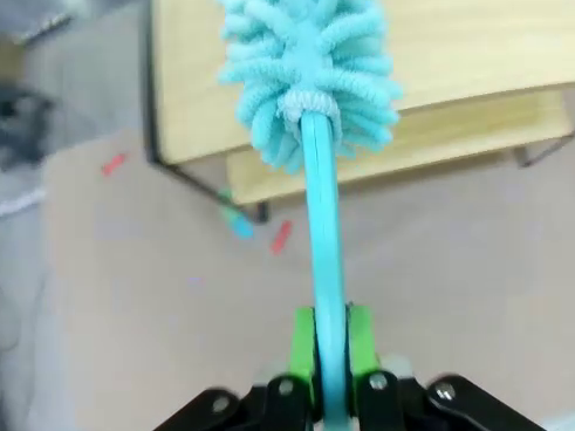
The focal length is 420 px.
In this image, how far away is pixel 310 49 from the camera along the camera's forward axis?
13.2cm

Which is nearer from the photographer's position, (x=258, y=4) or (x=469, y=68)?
(x=258, y=4)

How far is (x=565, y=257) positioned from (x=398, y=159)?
13.31 inches

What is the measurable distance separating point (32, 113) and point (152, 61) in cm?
185.2

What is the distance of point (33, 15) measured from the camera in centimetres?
190.6

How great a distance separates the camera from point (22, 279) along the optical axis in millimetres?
1666

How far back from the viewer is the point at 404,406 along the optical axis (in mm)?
97

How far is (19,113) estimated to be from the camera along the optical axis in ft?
5.755

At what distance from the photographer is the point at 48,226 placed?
26.98 inches

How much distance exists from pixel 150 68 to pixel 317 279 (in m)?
0.246

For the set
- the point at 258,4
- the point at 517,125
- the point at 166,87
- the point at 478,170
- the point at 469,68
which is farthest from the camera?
the point at 478,170

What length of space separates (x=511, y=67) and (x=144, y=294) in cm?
58.6

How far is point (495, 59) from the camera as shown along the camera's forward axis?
0.256 metres

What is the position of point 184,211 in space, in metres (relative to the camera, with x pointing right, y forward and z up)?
(-0.160, 0.646, 0.006)

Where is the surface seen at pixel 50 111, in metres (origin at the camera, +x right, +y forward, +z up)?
(-1.141, 1.787, 0.491)

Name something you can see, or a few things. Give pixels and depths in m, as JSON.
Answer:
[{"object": "duster", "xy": [305, 27], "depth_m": 0.133}]

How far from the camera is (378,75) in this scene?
141 mm

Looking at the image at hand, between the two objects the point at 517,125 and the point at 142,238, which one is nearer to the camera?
the point at 517,125
